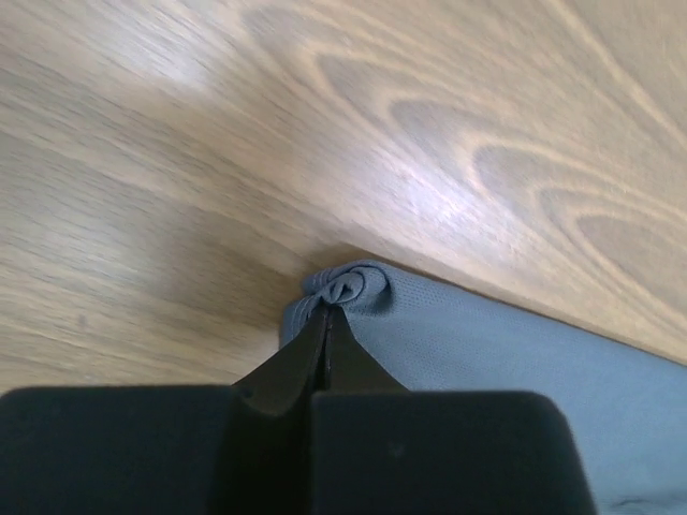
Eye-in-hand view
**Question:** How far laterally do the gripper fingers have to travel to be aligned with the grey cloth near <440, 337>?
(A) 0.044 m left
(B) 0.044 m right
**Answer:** B

